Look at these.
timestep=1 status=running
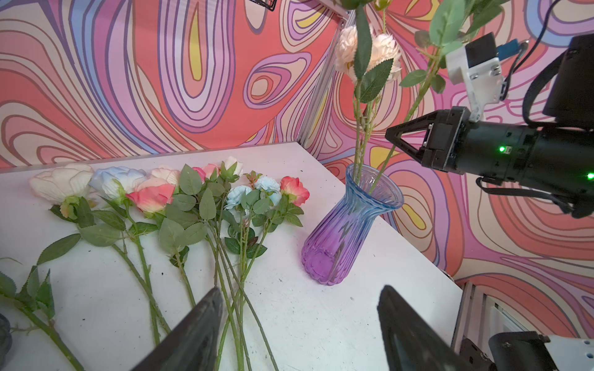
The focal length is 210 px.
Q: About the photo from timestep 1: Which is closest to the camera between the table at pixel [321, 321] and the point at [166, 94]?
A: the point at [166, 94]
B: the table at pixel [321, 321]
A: B
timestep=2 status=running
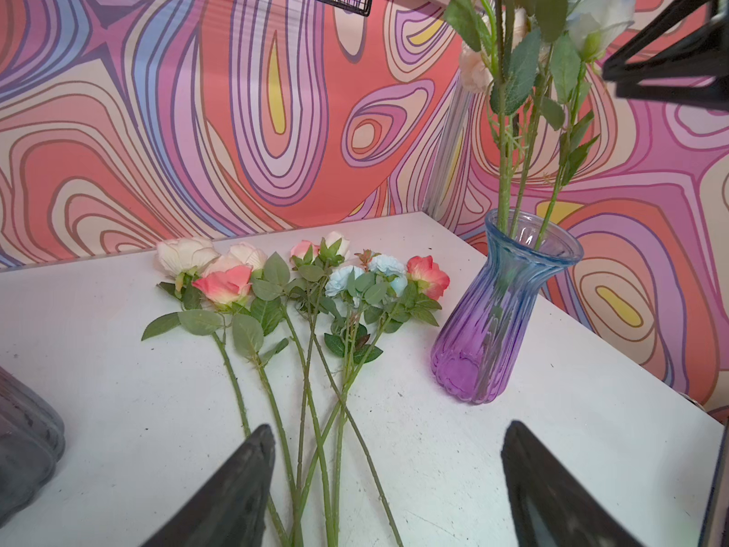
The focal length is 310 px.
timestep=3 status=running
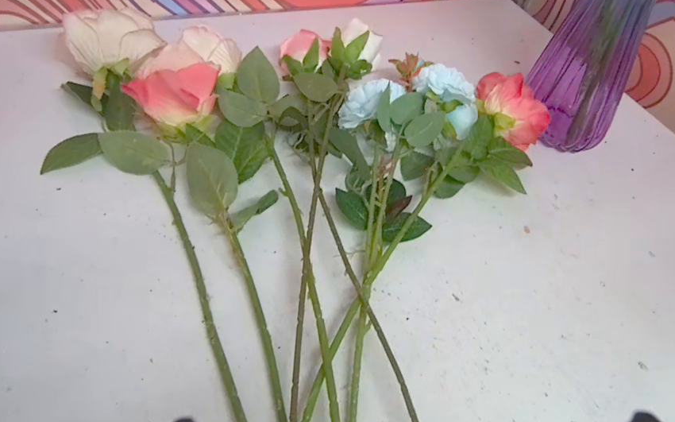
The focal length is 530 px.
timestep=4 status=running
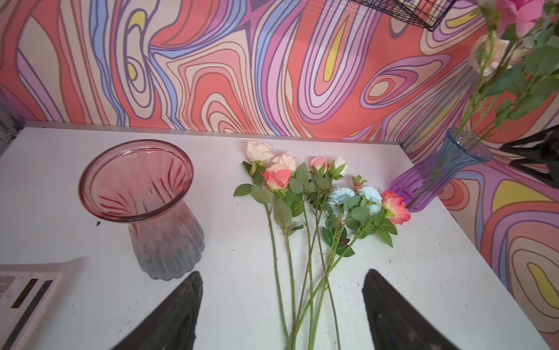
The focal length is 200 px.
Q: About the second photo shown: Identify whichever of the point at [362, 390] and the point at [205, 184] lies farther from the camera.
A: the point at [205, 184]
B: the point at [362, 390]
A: A
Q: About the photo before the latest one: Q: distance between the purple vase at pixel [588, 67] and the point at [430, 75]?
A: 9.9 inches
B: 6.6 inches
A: B
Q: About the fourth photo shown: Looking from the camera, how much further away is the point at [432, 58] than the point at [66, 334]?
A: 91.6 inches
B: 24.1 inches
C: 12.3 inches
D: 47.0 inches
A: C
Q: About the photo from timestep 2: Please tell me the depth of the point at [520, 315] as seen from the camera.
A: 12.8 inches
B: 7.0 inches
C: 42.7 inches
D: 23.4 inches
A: A
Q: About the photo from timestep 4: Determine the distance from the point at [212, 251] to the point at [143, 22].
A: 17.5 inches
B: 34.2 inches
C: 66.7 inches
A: A
